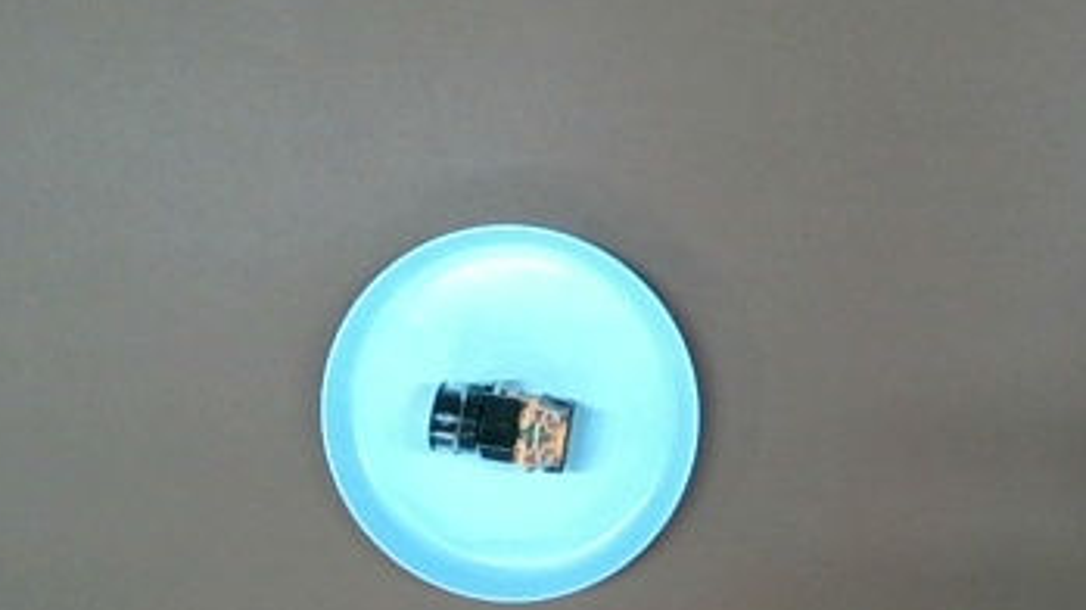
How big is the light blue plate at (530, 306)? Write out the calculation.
Physical span ≈ 18.6 cm
Opposite edges: (322, 415), (698, 415)
Span in the image = 698 − 322 = 376 px
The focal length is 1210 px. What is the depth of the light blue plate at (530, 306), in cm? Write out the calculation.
Distance = focal length × physical span ÷ span in the image = 1210 × 18.6 ÷ 376 = 59.9 cm
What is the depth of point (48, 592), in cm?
62.8
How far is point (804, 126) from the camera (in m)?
0.589
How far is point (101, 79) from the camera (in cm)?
59.9
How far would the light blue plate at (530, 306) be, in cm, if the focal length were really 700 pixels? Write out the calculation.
Distance = focal length × physical span ÷ span in the image = 700 × 18.6 ÷ 376 = 34.6 cm
